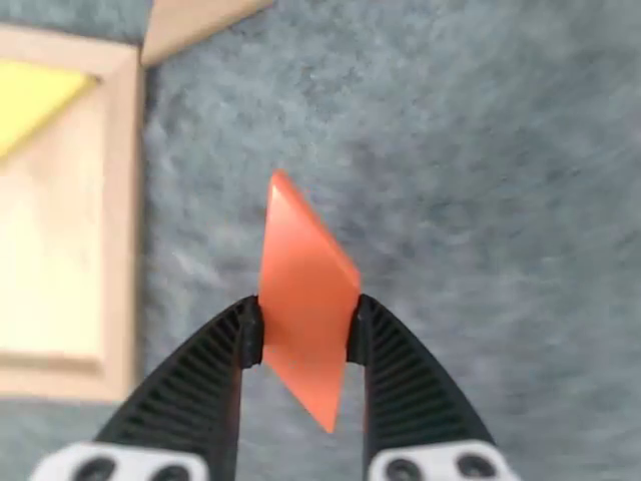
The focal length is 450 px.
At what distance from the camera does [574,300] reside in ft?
0.59

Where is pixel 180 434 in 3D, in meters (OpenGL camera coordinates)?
(-0.024, -0.035, -0.080)

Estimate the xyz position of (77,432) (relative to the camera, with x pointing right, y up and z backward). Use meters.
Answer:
(-0.094, -0.078, -0.180)

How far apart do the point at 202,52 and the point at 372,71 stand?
59 mm

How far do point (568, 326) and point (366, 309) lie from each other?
0.11 meters

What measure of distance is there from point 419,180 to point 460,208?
1.9 centimetres

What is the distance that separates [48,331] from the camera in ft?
0.55

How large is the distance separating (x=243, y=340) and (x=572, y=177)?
137 millimetres

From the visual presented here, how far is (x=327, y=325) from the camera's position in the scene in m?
0.12

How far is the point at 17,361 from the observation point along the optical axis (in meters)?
0.17

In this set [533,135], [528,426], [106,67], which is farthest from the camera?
[528,426]

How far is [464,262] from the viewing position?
17.5 centimetres

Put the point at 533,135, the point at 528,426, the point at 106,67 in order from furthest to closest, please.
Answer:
1. the point at 528,426
2. the point at 533,135
3. the point at 106,67

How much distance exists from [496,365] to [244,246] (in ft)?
0.36

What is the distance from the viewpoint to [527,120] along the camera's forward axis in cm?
16.6

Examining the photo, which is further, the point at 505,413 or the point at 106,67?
the point at 505,413

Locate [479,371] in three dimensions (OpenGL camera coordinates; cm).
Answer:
(6.6, -5.5, -18.4)

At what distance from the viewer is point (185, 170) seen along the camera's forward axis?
16.3 centimetres

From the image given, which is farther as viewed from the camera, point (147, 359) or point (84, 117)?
point (147, 359)

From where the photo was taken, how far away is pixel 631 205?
6.84 inches

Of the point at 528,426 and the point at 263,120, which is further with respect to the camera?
the point at 528,426

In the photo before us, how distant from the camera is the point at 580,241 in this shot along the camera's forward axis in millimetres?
175

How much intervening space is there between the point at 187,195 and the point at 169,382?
0.284 feet
